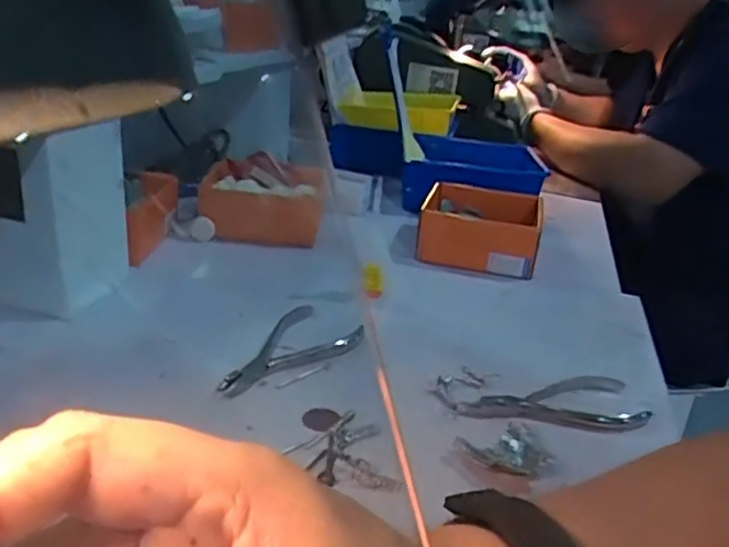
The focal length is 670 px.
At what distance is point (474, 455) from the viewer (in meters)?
0.39

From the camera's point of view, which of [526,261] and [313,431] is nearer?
[313,431]

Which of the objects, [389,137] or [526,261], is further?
[389,137]

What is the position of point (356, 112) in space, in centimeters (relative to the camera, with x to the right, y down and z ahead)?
(-1.2, -23.0, 96.3)

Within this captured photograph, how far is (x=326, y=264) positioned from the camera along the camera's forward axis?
2.093 ft

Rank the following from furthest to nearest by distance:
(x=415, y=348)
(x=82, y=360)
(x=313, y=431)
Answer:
1. (x=415, y=348)
2. (x=82, y=360)
3. (x=313, y=431)

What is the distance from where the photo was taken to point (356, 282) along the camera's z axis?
1.934 ft

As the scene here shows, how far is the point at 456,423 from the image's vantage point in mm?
427

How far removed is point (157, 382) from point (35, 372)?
0.252 feet

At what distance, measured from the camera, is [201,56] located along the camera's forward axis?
2.134ft

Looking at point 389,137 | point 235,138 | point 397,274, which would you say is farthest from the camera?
point 389,137

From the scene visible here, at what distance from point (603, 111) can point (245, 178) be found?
1086 mm

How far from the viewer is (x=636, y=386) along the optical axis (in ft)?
1.59

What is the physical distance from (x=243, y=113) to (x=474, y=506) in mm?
676

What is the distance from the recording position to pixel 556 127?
1117 millimetres

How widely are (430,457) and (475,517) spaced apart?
0.17m

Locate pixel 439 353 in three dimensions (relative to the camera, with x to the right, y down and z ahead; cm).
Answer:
(5.7, 6.0, 51.1)

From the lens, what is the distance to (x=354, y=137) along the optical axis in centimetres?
101.2

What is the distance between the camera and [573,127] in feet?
3.59

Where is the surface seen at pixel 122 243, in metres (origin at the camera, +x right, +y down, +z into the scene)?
(-0.204, -0.025, 0.568)

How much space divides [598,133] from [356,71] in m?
0.42

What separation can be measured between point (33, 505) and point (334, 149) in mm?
957

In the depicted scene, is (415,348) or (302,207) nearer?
(415,348)
